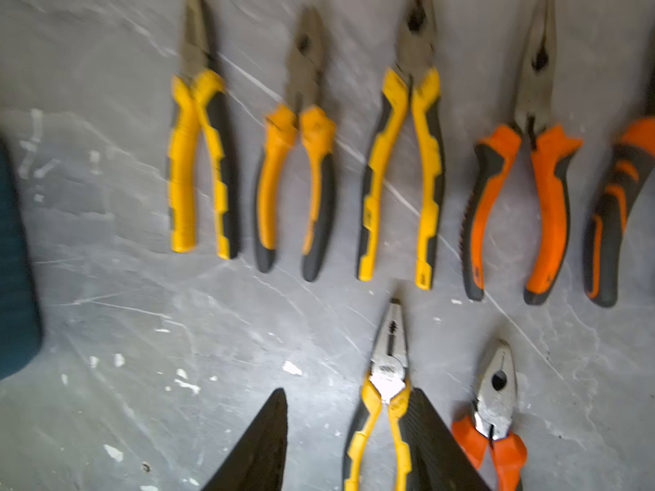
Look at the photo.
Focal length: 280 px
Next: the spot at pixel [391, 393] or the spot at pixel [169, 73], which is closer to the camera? the spot at pixel [391, 393]
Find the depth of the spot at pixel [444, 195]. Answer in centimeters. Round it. about 18cm
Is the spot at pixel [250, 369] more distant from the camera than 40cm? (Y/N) N
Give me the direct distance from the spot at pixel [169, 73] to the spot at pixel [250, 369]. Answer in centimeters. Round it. about 23cm
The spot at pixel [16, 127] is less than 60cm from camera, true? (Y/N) Y
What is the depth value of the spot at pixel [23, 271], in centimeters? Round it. about 27cm
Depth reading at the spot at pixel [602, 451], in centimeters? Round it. about 17cm
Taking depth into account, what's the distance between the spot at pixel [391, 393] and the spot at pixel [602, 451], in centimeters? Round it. about 14cm
